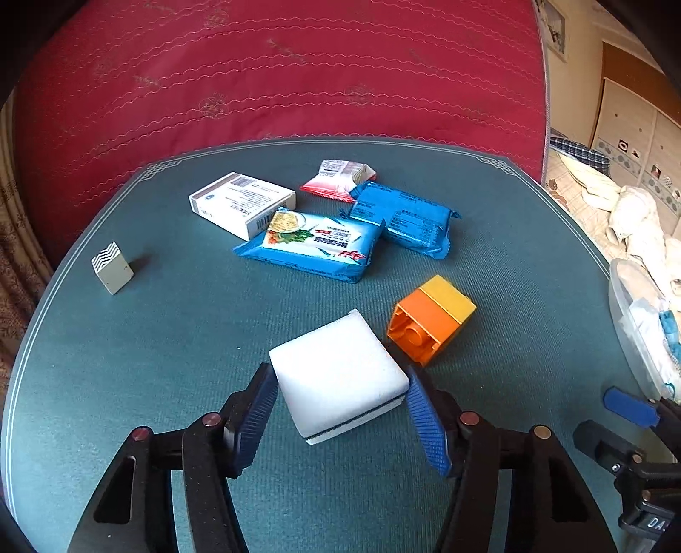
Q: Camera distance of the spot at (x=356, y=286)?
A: 7.3 inches
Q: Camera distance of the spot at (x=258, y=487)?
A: 3.9 inches
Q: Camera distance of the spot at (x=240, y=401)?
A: 3.3 inches
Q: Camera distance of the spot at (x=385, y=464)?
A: 4.4 inches
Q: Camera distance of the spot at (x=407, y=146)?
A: 15.6 inches
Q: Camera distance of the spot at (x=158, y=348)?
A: 5.7 inches
